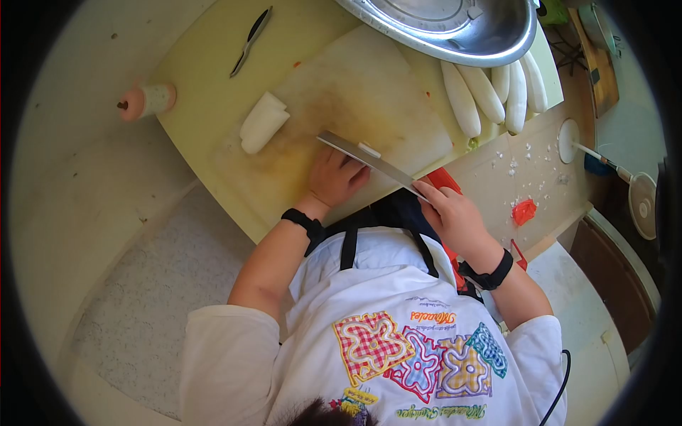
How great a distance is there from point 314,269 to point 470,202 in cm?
30.6

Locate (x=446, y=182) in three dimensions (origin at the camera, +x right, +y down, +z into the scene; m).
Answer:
(0.477, -0.140, 0.890)

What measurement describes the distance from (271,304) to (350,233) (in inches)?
8.05

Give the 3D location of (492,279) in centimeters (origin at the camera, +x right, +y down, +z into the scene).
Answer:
(23.5, 10.3, 26.6)

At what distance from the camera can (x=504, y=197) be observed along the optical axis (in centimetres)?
135.8

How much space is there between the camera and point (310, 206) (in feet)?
1.305

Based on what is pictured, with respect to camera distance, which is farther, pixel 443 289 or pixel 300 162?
pixel 300 162

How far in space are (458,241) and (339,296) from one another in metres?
0.191

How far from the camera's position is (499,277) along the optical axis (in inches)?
10.10

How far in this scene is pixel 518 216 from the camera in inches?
55.41

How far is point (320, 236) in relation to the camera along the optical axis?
17.30 inches

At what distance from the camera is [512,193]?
133.8 centimetres

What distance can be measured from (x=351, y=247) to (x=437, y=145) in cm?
26.7

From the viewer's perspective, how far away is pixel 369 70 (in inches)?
12.66

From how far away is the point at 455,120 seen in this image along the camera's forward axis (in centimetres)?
36.7

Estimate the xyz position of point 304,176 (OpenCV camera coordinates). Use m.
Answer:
(-0.072, -0.073, 0.427)

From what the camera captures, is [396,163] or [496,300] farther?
[396,163]

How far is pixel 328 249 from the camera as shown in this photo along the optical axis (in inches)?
16.64

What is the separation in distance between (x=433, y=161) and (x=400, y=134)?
3.86 inches

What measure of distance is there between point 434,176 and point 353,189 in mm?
635

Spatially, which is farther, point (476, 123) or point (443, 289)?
point (476, 123)
